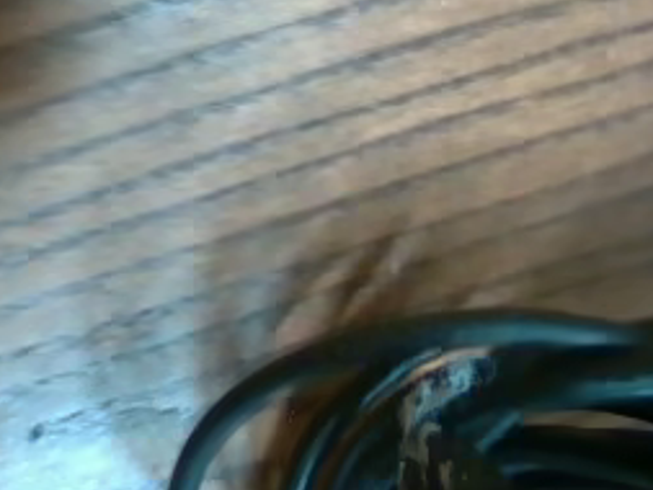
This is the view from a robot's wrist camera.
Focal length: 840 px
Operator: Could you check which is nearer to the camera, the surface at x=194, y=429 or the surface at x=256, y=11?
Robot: the surface at x=256, y=11
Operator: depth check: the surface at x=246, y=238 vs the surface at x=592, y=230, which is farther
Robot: the surface at x=592, y=230
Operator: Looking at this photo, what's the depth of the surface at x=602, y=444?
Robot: 143 mm
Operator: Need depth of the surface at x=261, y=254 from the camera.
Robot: 133 mm
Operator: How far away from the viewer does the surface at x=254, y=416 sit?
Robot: 143 mm
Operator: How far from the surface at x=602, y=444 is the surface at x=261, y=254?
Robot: 61 mm
